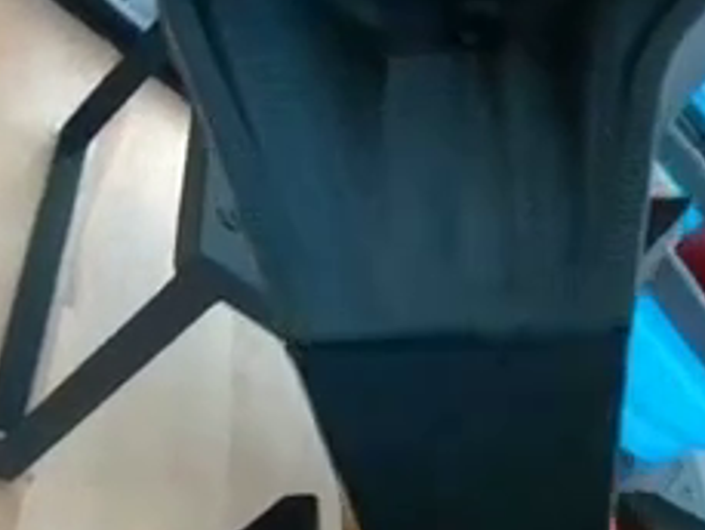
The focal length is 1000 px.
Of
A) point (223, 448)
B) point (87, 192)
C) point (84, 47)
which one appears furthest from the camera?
point (84, 47)

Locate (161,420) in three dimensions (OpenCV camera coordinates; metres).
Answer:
(-0.084, 0.069, 0.434)

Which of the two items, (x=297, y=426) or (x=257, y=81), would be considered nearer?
(x=257, y=81)

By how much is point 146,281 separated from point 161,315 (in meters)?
0.188

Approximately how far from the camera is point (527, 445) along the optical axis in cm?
8.0

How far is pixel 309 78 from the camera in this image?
83 mm

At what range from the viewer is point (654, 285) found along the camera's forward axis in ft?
1.126

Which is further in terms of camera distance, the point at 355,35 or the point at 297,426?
the point at 297,426

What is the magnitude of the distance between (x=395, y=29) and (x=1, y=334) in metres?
0.346

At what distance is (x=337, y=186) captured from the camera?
0.083m

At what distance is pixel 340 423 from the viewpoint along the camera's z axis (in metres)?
0.081

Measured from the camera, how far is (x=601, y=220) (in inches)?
3.23

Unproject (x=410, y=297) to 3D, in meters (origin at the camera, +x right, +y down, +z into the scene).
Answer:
(0.005, 0.003, 0.082)

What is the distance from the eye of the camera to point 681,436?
0.387m

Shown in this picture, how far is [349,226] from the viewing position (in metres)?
0.082

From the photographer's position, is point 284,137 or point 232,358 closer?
point 284,137

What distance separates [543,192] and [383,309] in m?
0.016

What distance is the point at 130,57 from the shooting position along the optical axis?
1.582 feet

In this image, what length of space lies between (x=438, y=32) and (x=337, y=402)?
0.031 m

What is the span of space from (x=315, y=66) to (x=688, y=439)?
347 mm

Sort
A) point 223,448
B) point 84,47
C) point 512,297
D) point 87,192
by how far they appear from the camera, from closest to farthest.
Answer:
point 512,297 < point 223,448 < point 87,192 < point 84,47

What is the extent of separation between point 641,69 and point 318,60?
2.6cm

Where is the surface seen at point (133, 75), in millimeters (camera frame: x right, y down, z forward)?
(-104, -89, 485)
